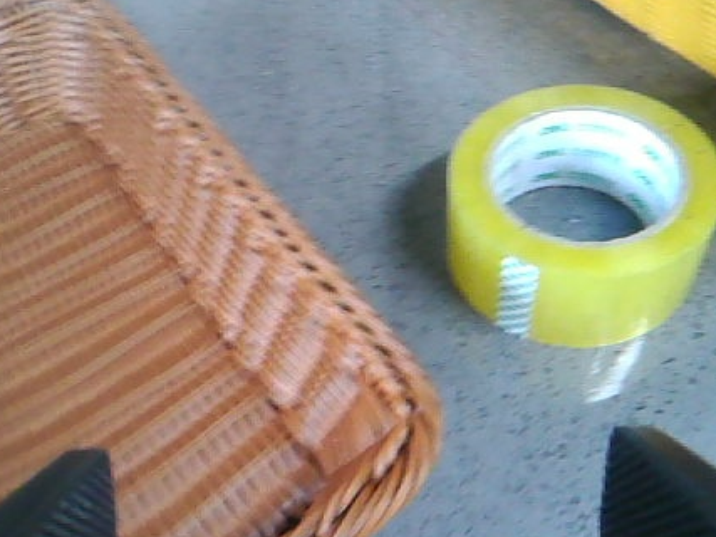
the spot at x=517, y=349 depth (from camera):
34.1cm.
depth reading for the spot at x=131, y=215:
39.0cm.
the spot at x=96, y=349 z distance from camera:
34.6cm.
